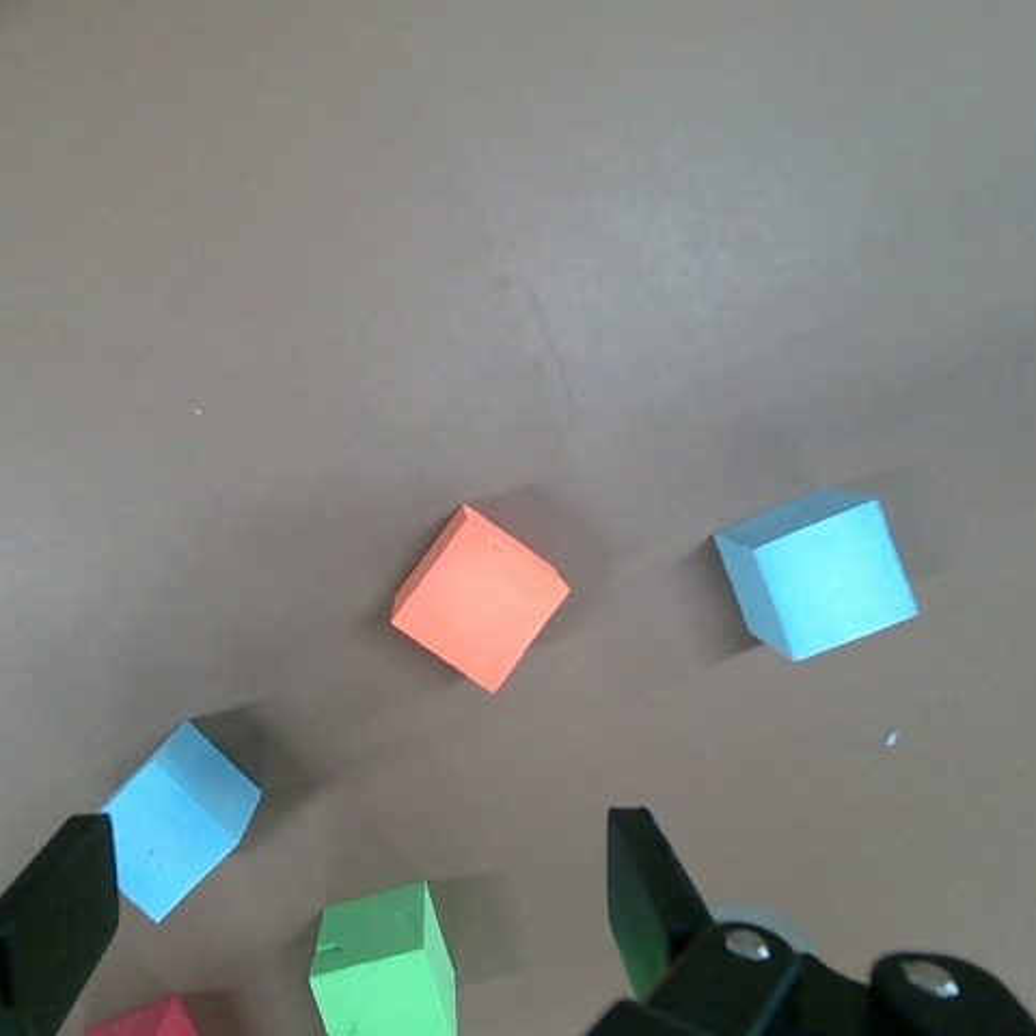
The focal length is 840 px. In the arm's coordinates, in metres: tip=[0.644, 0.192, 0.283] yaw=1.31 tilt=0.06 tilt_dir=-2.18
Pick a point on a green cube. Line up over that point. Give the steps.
Green cube: at (380, 970)
Going straight down, the gripper lands at: (415, 603)
Offset right in the picture ~ -0.020 m
Offset up in the picture ~ -0.182 m
Picture right, in the arm's axes = (cos(yaw), sin(yaw)) = (cos(1.31), sin(1.31)) = (0.258, 0.966)
Picture up, in the arm's axes = (-sin(yaw), cos(yaw)) = (-0.966, 0.258)
Move = offset right * picture right + offset up * picture up = -0.020 * (0.258, 0.966) + (-0.182) * (-0.966, 0.258) = (0.171, -0.066) m
Goal = tip + move = (0.644, 0.192) + (0.171, -0.066) = (0.815, 0.126) m
Length of the move = sqrt(0.171**2 + (-0.066)**2) = 0.183 m
Lined up before the move (within 0.02 m)? 0.183 >= 0.02, so no
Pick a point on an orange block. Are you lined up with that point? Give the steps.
Orange block: at (482, 594)
Going straight down, the gripper lands at: (415, 603)
Offset right in the picture ~ 0.031 m
Offset up in the picture ~ 0.004 m
Picture right, in the arm's axes = (cos(yaw), sin(yaw)) = (cos(1.31), sin(1.31)) = (0.258, 0.966)
Picture up, in the arm's axes = (-sin(yaw), cos(yaw)) = (-0.966, 0.258)
Move = offset right * picture right + offset up * picture up = 0.031 * (0.258, 0.966) + 0.004 * (-0.966, 0.258) = (0.004, 0.031) m
Goal = tip + move = (0.644, 0.192) + (0.004, 0.031) = (0.648, 0.223) m
Length of the move = sqrt(0.004**2 + 0.031**2) = 0.031 m
Lined up (within 0.02 m)? 0.031 >= 0.02, so no
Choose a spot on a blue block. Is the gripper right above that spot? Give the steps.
Blue block: at (812, 566)
Going straight down, the gripper lands at: (415, 603)
Offset right in the picture ~ 0.183 m
Offset up in the picture ~ 0.016 m
Picture right, in the arm's axes = (cos(yaw), sin(yaw)) = (cos(1.31), sin(1.31)) = (0.258, 0.966)
Picture up, in the arm's axes = (-sin(yaw), cos(yaw)) = (-0.966, 0.258)
Move = offset right * picture right + offset up * picture up = 0.183 * (0.258, 0.966) + 0.016 * (-0.966, 0.258) = (0.032, 0.181) m
Goal = tip + move = (0.644, 0.192) + (0.032, 0.181) = (0.676, 0.373) m
Length of the move = sqrt(0.032**2 + 0.181**2) = 0.184 m
Lined up (within 0.02 m)? 0.184 >= 0.02, so no
